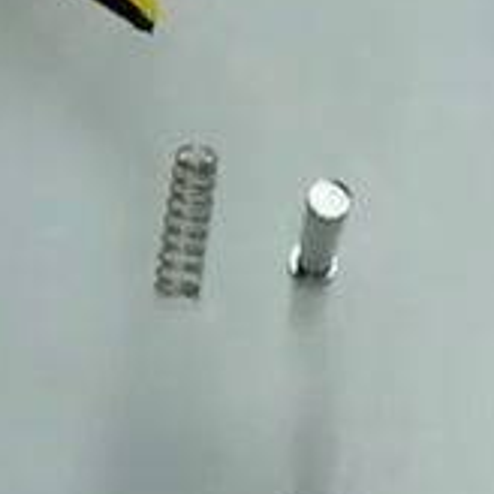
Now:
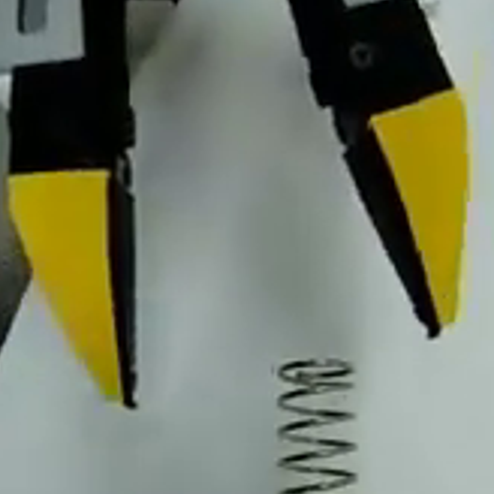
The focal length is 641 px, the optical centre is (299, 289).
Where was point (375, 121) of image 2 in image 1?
moved
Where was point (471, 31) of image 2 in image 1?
out of view
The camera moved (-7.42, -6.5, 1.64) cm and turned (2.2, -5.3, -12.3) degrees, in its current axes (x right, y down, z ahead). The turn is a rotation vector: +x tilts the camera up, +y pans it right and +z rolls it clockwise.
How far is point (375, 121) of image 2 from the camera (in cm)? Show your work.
In image 1: it moved, so can't triangulate
Depth ≈ 12.1 cm
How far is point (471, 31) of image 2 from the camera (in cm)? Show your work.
In image 1: out of view, so can't triangulate
Depth ≈ 26.4 cm
